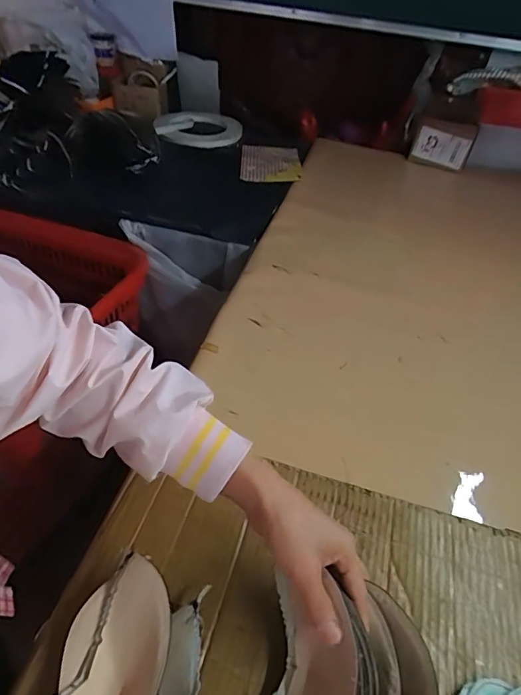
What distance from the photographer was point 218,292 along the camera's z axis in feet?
3.194

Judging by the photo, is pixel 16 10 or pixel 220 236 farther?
pixel 16 10

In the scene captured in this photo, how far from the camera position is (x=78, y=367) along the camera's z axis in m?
0.325

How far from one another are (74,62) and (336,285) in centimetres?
106.8

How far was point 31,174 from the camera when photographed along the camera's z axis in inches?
40.19

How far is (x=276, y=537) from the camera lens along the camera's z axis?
1.151 feet

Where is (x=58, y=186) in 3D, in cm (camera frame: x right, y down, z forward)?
(-45.7, -36.4, 102.3)

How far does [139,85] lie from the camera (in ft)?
4.437

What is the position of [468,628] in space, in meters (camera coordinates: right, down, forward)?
(0.195, 0.263, 0.425)

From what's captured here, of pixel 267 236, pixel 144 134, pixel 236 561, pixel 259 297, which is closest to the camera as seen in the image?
pixel 236 561

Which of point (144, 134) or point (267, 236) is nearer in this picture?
point (267, 236)

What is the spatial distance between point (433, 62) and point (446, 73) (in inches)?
2.21

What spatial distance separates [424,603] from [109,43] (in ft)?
4.988

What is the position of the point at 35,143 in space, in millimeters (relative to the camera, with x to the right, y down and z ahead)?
(-496, -450, 999)

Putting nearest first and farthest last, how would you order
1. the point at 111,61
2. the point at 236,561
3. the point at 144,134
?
the point at 236,561 → the point at 144,134 → the point at 111,61

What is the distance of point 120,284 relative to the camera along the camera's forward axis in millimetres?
1001

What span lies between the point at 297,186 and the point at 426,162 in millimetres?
417

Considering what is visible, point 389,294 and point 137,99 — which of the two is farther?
point 137,99

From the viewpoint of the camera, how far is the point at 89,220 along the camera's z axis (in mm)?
1027

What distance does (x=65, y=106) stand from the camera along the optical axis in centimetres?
122.9

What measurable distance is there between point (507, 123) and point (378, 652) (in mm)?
1139

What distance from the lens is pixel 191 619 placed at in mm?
385

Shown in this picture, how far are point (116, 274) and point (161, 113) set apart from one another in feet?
2.153
